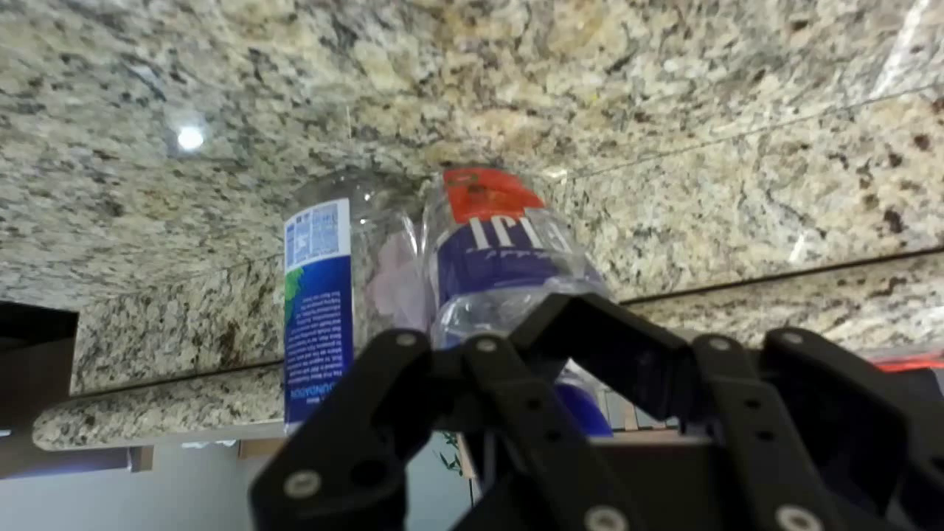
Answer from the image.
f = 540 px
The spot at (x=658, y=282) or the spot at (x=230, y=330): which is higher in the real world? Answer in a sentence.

It's the spot at (x=658, y=282).

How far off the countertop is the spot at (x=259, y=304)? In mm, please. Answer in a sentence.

Its height is 30 mm.

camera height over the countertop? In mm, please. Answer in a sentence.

The camera is at 141 mm.

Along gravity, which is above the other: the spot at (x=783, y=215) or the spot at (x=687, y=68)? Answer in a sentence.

It's the spot at (x=783, y=215).

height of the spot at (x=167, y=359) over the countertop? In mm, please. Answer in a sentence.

Its height is 56 mm.

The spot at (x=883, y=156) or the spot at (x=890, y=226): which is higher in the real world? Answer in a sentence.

It's the spot at (x=890, y=226).

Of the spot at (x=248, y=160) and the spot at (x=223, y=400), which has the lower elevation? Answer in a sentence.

It's the spot at (x=248, y=160).

